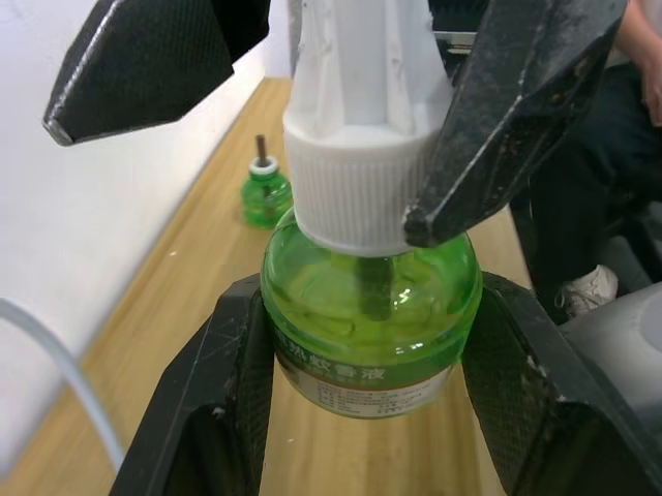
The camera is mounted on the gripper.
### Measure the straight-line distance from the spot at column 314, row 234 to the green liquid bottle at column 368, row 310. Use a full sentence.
The direct distance between the spot at column 314, row 234 and the green liquid bottle at column 368, row 310 works out to 0.015 m.

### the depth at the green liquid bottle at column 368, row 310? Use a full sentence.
The distance between the lens and the green liquid bottle at column 368, row 310 is 0.067 m.

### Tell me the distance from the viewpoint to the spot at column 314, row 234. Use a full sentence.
In this image, the depth of the spot at column 314, row 234 is roughly 0.063 m.

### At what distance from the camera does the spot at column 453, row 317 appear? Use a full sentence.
In this image, the depth of the spot at column 453, row 317 is roughly 0.069 m.

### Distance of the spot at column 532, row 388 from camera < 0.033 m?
No.

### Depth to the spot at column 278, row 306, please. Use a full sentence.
The distance from the camera to the spot at column 278, row 306 comes out to 0.073 m.

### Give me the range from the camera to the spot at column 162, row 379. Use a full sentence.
In this image, the depth of the spot at column 162, row 379 is roughly 0.063 m.

